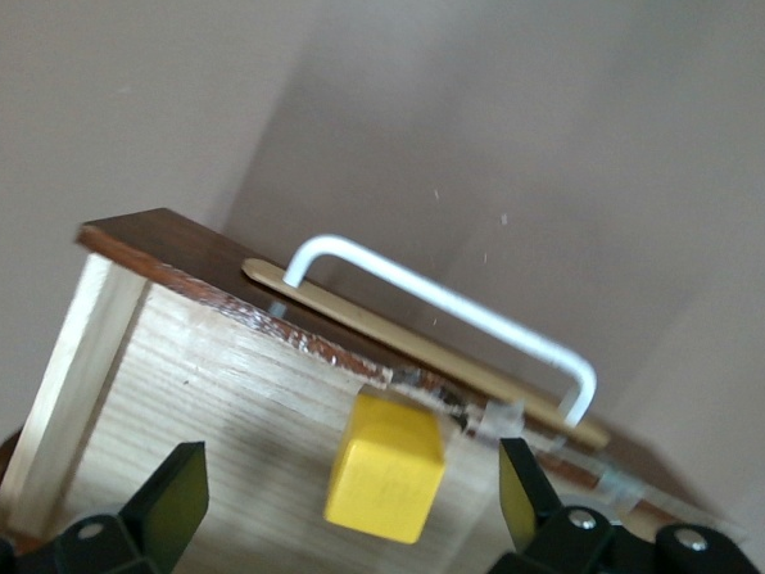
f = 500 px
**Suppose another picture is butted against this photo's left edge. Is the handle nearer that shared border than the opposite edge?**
No

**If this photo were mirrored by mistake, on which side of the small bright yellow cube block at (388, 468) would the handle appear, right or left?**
Left

